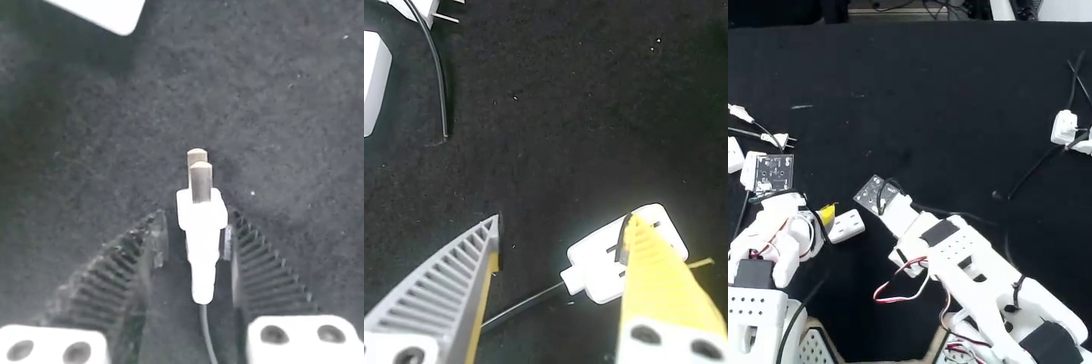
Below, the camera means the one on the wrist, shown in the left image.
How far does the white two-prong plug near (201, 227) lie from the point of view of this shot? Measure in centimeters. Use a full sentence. The distance from the camera to the white two-prong plug near (201, 227) is 10.7 centimeters.
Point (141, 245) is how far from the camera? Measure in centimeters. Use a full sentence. The camera sees point (141, 245) at a depth of 10.6 centimeters.
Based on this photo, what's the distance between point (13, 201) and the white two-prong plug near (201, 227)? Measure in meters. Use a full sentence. In the real scene, point (13, 201) and the white two-prong plug near (201, 227) are separated by 0.067 meters, point to point.
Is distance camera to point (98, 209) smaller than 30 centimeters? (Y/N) Y.
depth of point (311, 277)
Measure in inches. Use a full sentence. The camera is separated from point (311, 277) by 5.1 inches.
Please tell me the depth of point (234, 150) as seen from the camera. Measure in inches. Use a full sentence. The range from the camera to point (234, 150) is 4.6 inches.
